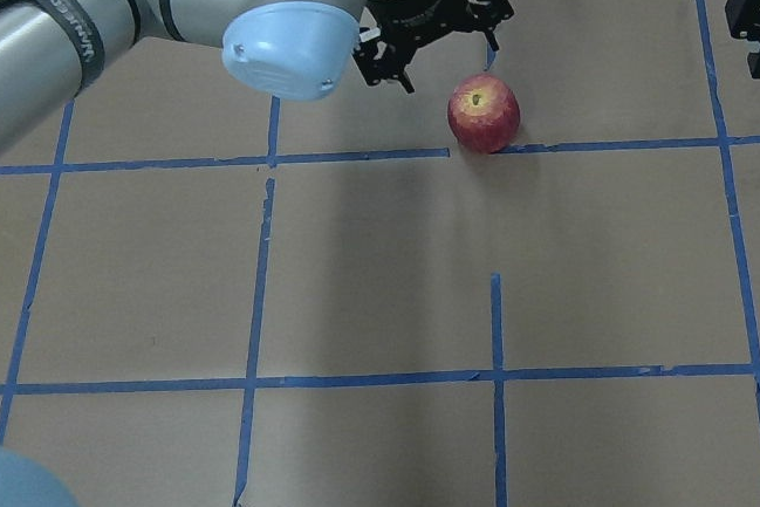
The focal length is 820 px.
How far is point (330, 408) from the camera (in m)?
0.782
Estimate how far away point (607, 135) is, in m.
0.885
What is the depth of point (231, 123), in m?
0.914
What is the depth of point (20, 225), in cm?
87.6
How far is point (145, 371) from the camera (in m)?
0.803
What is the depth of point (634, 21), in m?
0.943
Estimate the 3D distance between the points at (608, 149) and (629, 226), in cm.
8.9
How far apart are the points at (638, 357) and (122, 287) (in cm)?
52.6
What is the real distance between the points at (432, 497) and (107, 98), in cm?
57.5
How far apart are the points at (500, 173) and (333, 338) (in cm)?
24.1
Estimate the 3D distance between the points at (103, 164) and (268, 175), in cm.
18.6
